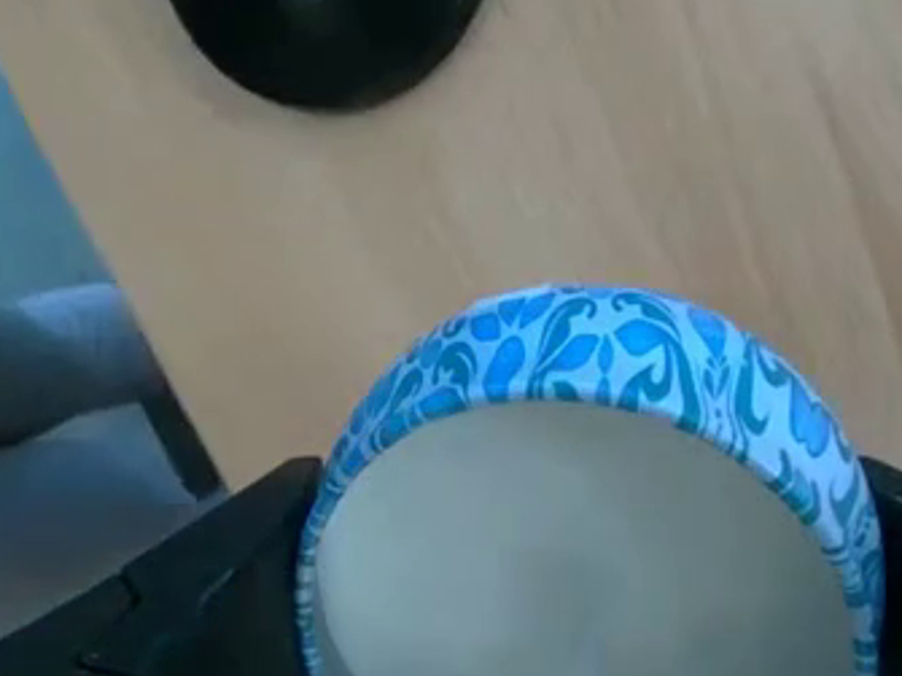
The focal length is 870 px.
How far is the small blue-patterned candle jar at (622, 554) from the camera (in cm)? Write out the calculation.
Real span ≈ 5.7 cm
Edge pixels: (300, 554), (879, 554)
Span in pixels = 879 − 300 = 579 px
Distance from the camera = focal length × real span ÷ span in pixels = 870 × 5.7 ÷ 579 = 8.6 cm
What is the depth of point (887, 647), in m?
0.09
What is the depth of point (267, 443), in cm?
18.9
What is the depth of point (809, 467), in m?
0.08
